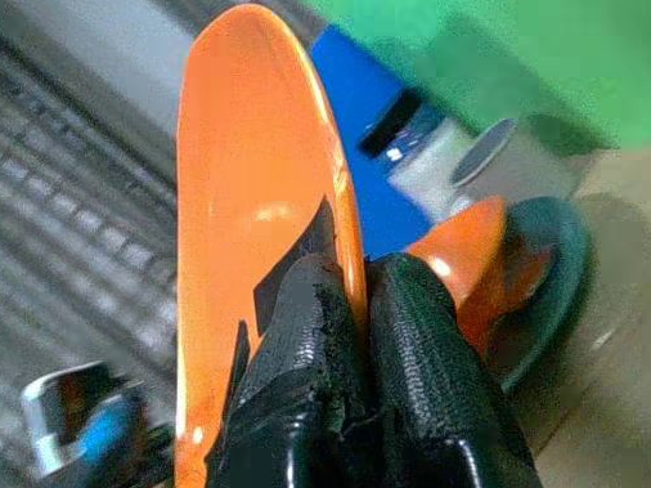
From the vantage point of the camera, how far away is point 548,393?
32.2 centimetres

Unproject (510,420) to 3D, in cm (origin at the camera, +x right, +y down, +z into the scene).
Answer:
(2.2, 2.1, 6.5)

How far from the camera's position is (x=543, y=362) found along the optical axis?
1.126ft

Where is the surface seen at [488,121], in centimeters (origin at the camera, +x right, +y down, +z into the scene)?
(17.7, -13.3, 56.5)

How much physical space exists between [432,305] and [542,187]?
1.389 ft

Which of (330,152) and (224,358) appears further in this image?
(224,358)

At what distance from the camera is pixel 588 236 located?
1.327 feet

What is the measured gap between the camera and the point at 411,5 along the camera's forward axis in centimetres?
46.5

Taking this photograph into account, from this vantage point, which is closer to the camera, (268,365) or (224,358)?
(268,365)

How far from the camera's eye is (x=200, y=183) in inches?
9.02

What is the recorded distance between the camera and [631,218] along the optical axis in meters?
0.38

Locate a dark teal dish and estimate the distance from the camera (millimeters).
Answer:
[551,287], 359 millimeters

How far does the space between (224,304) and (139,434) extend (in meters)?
0.07

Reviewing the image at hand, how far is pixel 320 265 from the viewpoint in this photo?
0.285 ft

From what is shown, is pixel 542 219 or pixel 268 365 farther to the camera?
pixel 542 219

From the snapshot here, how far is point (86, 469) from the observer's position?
0.782 feet

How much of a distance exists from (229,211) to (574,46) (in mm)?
288

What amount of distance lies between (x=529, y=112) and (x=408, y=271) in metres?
0.46
